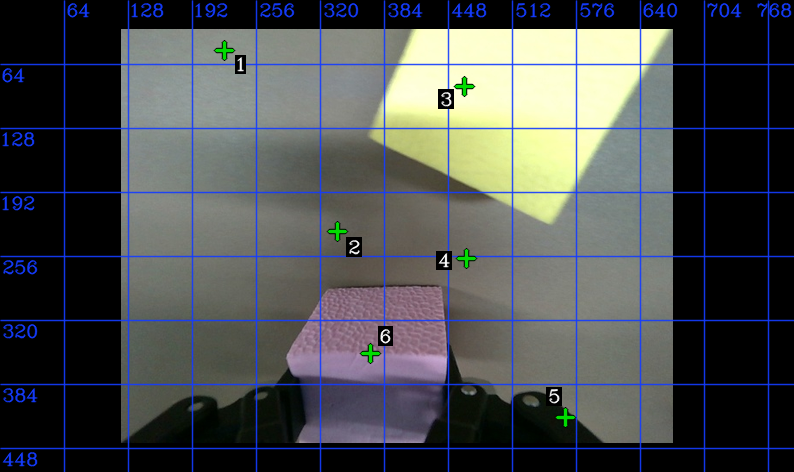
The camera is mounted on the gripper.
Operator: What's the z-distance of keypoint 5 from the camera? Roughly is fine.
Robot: 0.10 m
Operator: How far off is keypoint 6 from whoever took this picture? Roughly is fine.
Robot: 0.12 m
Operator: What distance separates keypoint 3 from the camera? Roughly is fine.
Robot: 0.10 m
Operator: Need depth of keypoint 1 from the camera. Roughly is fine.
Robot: 0.16 m
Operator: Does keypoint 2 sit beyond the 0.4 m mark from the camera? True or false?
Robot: False
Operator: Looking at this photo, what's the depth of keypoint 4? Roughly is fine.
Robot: 0.17 m
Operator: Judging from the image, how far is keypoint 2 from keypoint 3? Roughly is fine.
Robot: 0.10 m
